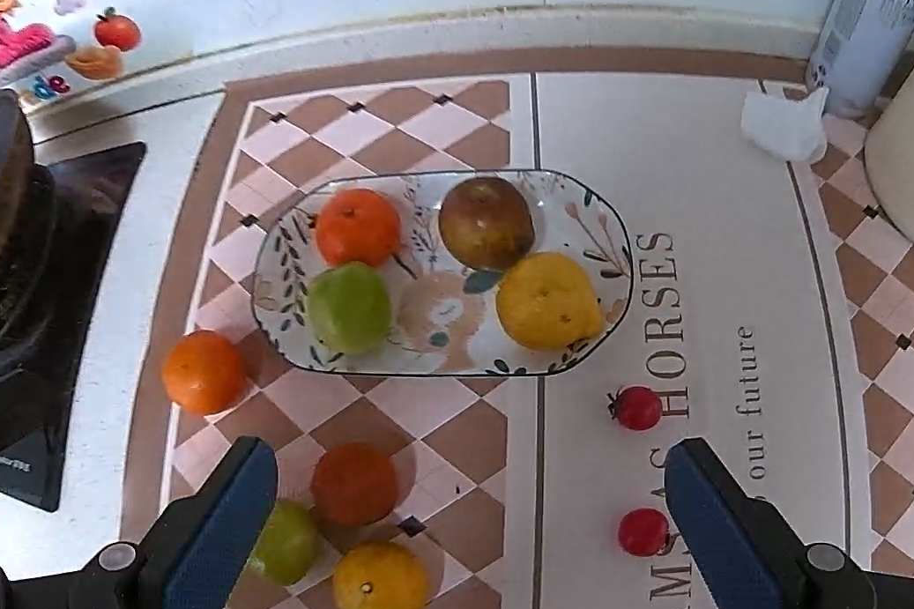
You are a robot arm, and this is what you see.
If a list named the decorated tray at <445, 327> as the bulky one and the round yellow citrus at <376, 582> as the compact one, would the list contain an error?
no
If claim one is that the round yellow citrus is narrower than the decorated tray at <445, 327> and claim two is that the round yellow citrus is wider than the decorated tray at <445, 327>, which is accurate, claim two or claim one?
claim one
